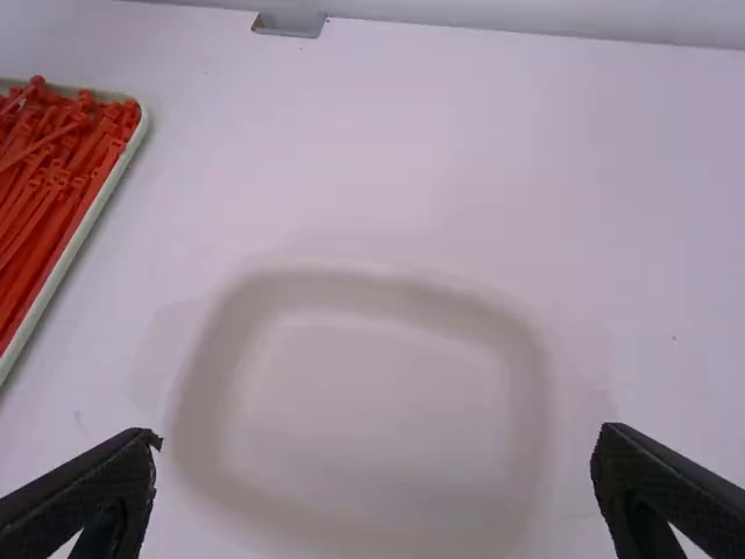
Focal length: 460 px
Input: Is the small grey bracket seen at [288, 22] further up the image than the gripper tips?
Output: Yes.
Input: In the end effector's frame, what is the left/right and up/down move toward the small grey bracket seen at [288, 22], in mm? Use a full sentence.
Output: The sideways and vertical offset from the gripper's axis to the small grey bracket seen at [288, 22] is 84 mm left and 109 mm up.
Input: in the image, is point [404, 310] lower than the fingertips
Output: No.
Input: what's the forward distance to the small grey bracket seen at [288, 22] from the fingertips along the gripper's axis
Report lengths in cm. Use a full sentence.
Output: Depth-wise, along the approach, the small grey bracket seen at [288, 22] lies in front of the fingers by 42.5 cm.
